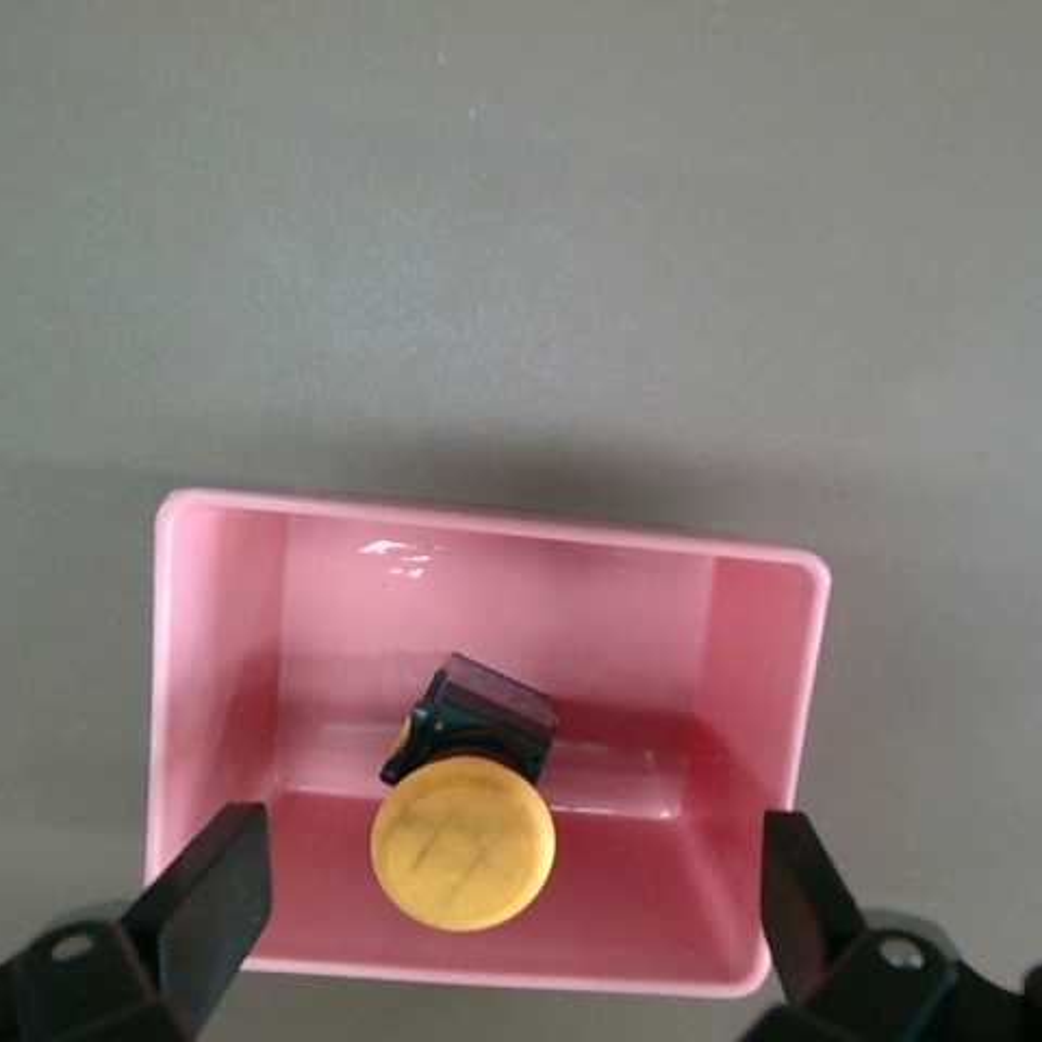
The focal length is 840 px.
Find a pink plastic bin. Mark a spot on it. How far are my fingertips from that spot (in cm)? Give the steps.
Where the fingertips would meet: at (523, 830), depth ≈ 16.4 cm
Pink plastic bin: at (309, 617), depth ≈ 24.9 cm
Ahead = object depth − fingertip depth = 24.9 − 16.4 = 8.5 cm
Right of the fingertips ≈ -6.9 cm
Down from the fingertips ≈ -3.2 cm
Distance = √(ahead² + right² + down²) = √(8.5² + (-6.9)² + (-3.2)²) = 11.4 cm
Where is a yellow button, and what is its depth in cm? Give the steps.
Location: (465, 830)
Opposite edges: (382, 804), (544, 885)
Size in pixels = √((544 − 382)² + (885 − 804)²) = 181 px
Actual size ≈ 3.9 cm
Distance from the camera = focal length × actual size ÷ size in pixels = 840 × 3.9 ÷ 181 = 18.1 cm
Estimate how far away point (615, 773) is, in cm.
26.3
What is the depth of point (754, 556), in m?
0.190
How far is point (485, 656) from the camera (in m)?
0.254
